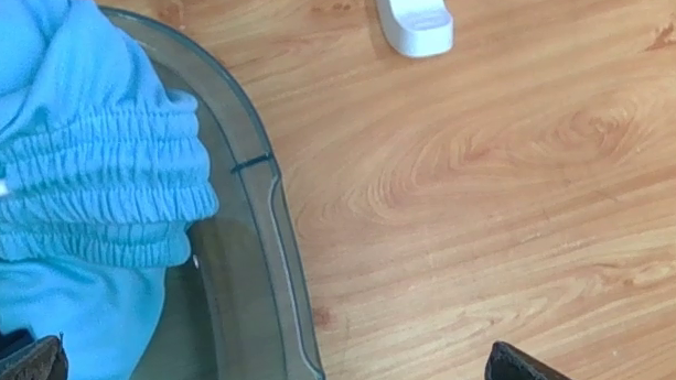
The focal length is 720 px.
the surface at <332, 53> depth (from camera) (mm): 393
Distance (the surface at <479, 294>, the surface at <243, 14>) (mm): 198
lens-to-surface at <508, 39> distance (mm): 420
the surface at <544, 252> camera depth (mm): 413
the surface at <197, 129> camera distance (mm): 288
